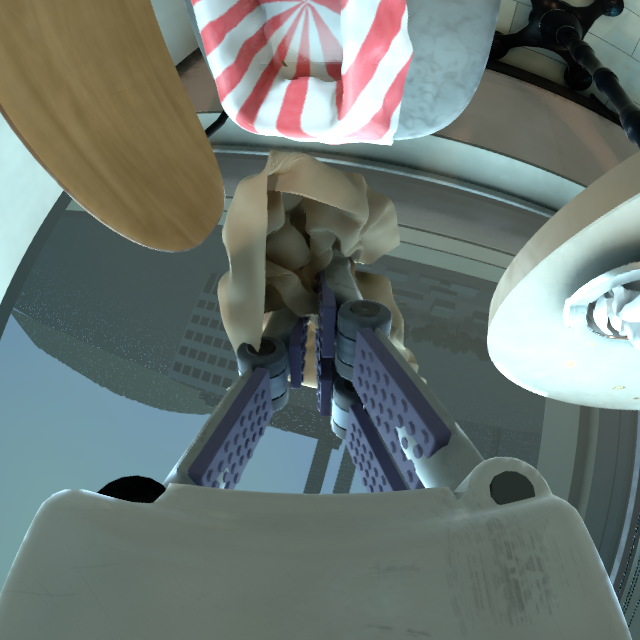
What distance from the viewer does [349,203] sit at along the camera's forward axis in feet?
0.298

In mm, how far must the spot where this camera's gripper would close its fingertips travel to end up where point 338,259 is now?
26

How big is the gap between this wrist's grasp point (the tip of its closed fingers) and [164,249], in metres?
0.405

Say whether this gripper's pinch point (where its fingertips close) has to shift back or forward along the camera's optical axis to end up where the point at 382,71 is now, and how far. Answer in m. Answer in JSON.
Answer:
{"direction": "forward", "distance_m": 0.178}

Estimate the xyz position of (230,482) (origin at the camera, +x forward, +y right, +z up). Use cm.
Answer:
(6.8, -2.1, -3.8)

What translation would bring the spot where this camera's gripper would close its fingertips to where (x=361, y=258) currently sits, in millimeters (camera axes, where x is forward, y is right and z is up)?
(12, 21, 27)

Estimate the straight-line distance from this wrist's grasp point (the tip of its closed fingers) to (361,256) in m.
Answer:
0.036

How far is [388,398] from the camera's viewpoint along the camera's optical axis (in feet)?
0.216

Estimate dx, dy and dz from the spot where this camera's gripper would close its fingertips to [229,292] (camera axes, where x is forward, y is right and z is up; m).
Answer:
(-0.040, -0.023, 0.008)

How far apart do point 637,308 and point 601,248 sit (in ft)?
0.144

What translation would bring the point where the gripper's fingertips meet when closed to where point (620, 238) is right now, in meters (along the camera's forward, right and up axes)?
(0.001, 0.180, 0.048)

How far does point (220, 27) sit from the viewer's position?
268 millimetres

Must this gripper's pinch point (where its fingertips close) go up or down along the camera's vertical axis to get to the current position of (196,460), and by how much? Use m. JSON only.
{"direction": "down", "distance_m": 0.028}

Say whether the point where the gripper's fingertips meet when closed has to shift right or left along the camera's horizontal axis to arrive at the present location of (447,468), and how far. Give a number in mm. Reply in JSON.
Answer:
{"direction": "right", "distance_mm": 25}

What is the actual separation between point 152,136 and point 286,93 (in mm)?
209

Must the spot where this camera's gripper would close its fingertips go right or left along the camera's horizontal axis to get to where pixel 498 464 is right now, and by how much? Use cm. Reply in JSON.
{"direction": "right", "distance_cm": 3.1}

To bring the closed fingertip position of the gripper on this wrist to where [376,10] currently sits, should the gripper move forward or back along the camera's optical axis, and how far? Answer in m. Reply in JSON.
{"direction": "forward", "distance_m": 0.101}

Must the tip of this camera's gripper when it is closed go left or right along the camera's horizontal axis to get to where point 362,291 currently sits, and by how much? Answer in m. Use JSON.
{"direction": "right", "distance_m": 0.022}

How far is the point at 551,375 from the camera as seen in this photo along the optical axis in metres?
0.356

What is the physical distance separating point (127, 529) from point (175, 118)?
0.494 metres
